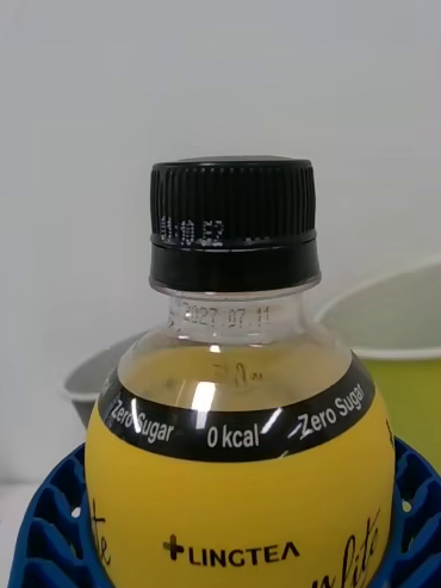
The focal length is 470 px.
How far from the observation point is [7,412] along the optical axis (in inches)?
30.29

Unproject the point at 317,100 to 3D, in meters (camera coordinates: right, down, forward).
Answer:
(0.085, -0.169, 0.398)

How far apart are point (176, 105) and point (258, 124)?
8.7 centimetres

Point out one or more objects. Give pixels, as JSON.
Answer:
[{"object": "gray bin", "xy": [99, 387]}]

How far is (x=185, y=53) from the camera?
0.432 metres

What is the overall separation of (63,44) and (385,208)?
37.1cm

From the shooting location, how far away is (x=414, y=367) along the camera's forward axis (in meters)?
0.255

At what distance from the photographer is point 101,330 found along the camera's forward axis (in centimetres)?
61.6

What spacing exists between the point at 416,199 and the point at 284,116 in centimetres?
13.9

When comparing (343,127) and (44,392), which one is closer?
(343,127)

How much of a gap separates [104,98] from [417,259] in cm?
35.5

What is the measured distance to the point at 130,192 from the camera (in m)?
0.516

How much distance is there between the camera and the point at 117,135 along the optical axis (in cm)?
49.8

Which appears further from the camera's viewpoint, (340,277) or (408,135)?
(340,277)

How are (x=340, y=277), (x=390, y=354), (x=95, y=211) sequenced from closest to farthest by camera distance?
(x=390, y=354), (x=340, y=277), (x=95, y=211)

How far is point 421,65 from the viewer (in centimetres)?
35.5

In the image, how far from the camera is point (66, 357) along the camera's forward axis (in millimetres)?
663

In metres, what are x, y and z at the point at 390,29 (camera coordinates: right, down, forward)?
(0.135, -0.211, 0.355)
